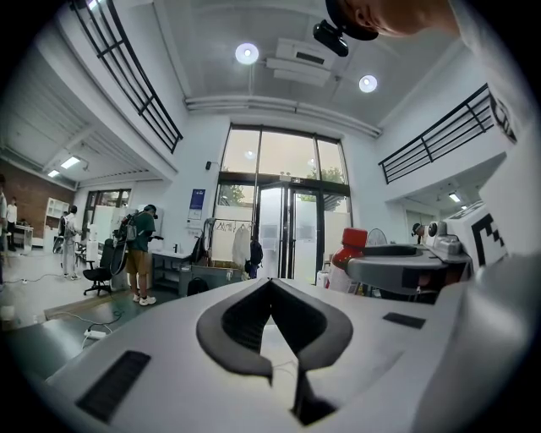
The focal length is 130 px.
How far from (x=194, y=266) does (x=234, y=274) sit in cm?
69.3

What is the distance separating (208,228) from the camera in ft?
7.971

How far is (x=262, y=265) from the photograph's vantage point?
2507 mm

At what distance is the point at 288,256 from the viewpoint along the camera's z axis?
9.251ft

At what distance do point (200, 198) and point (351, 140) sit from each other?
15.042ft

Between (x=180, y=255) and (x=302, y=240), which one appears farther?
(x=302, y=240)

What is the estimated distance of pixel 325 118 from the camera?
10.227ft

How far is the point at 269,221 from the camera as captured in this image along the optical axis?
114.57 inches

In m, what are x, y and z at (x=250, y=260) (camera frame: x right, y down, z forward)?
(-0.337, 0.813, 2.276)

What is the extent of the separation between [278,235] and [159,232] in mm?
2640

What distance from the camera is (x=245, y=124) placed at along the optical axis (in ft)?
11.048

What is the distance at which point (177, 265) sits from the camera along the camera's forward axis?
2089 millimetres

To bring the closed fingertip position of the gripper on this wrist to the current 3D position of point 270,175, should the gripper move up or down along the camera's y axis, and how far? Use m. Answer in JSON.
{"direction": "up", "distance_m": 1.052}

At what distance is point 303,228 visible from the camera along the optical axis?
297.4 centimetres

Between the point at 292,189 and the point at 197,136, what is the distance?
290.7cm

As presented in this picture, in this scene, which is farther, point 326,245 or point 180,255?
point 326,245

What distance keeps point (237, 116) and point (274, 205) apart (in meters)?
2.787

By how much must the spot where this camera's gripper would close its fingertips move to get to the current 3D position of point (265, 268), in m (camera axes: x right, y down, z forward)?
(-0.076, 1.114, 2.612)

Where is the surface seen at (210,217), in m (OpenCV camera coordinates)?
(-1.263, 0.038, 2.609)

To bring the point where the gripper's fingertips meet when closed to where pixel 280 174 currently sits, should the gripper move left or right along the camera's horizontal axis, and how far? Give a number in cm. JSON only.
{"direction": "right", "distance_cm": 27.6}

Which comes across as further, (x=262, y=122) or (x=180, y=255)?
(x=262, y=122)

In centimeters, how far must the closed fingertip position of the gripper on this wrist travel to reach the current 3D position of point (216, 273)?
220.9

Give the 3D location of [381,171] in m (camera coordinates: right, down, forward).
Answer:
(3.619, -1.441, 3.209)

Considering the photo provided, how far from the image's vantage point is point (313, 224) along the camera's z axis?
3.020 m

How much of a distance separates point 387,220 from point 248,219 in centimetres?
389.0
